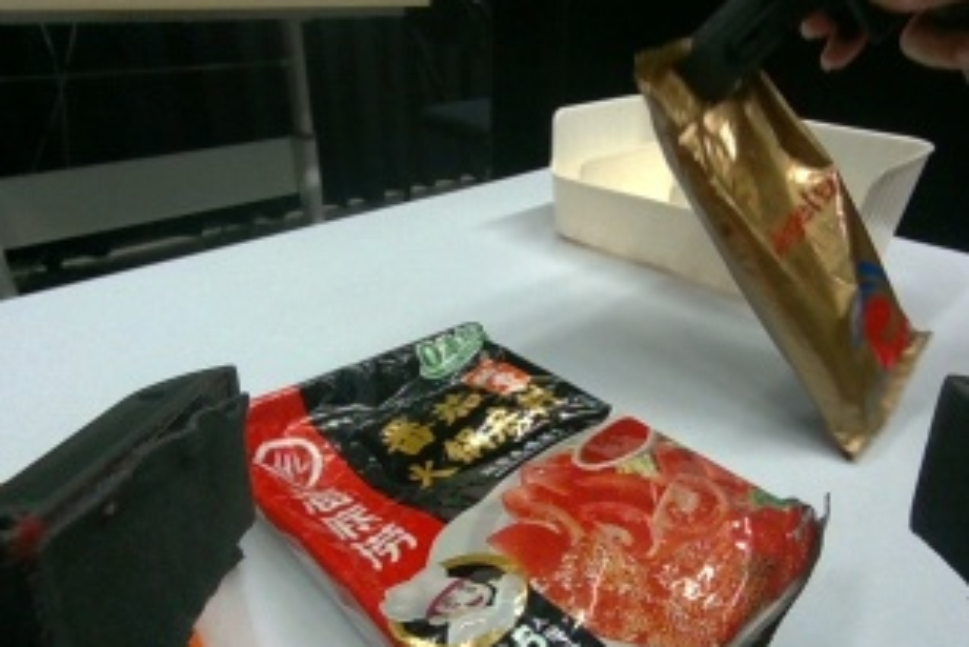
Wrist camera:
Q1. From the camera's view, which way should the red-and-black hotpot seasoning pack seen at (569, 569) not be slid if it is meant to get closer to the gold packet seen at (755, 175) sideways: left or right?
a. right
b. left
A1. b

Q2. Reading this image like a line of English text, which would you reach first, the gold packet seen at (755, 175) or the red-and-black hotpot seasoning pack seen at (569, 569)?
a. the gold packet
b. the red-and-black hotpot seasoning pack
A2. b

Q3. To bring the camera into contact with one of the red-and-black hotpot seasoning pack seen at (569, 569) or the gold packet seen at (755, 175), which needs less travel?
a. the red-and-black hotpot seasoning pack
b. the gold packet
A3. a

